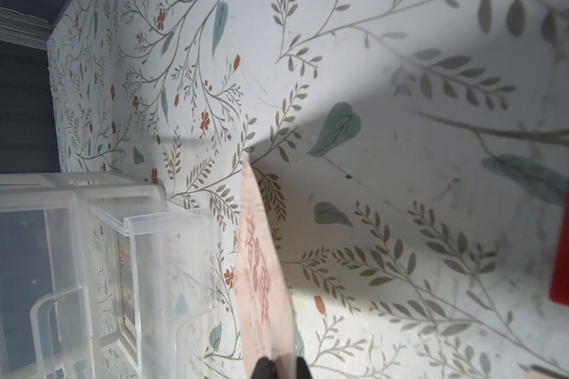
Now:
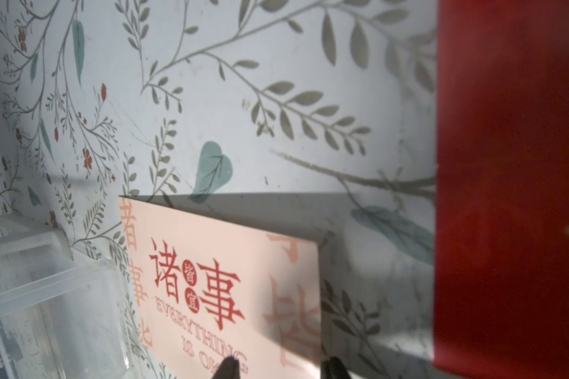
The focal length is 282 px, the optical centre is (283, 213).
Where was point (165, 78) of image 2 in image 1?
[306, 49]
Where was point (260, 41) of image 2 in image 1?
[413, 15]
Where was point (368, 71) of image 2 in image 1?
[521, 38]
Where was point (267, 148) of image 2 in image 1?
[401, 107]
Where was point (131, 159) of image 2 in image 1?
[253, 120]
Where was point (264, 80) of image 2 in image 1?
[410, 48]
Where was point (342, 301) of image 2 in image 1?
[457, 242]
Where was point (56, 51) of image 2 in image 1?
[195, 28]
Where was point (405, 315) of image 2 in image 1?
[525, 253]
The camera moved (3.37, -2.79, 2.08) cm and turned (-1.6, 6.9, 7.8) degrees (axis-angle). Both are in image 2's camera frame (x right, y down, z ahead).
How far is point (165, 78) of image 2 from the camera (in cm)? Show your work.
Same point in image 1: (306, 49)
Lens distortion: small, but non-square pixels can throw off triangulation
Depth: about 12.0 cm
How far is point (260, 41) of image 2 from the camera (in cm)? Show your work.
Same point in image 1: (413, 15)
Lens distortion: small, but non-square pixels can throw off triangulation
Depth: about 8.9 cm
